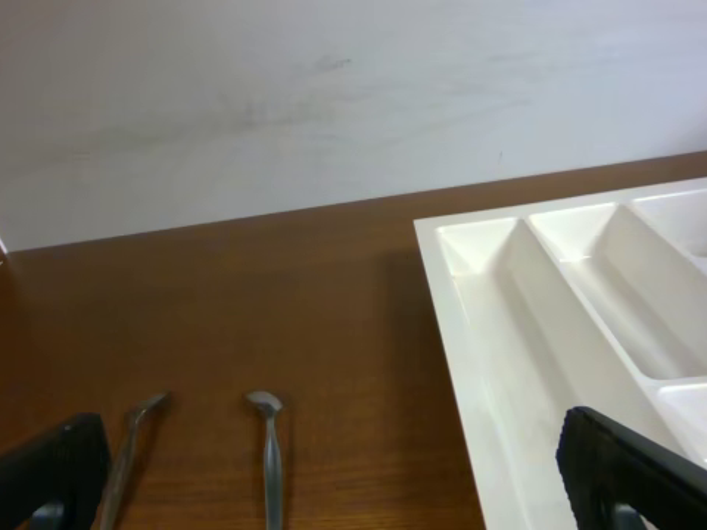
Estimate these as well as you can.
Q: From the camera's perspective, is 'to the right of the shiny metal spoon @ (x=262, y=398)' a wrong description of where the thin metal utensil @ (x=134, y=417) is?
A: yes
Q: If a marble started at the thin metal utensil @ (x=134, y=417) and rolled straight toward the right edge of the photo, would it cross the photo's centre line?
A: yes
